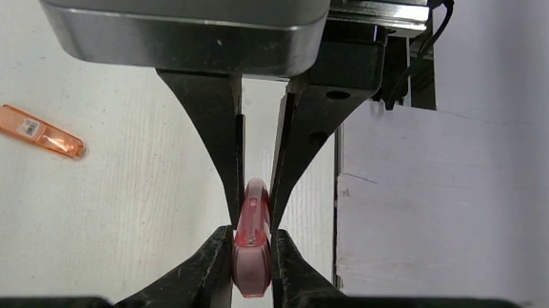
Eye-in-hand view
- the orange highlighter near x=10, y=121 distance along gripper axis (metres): 0.194
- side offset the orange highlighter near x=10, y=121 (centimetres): left by 24.0
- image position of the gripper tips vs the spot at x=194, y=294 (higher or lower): higher
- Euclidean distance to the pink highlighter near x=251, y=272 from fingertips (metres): 0.020
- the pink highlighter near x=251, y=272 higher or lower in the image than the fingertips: lower
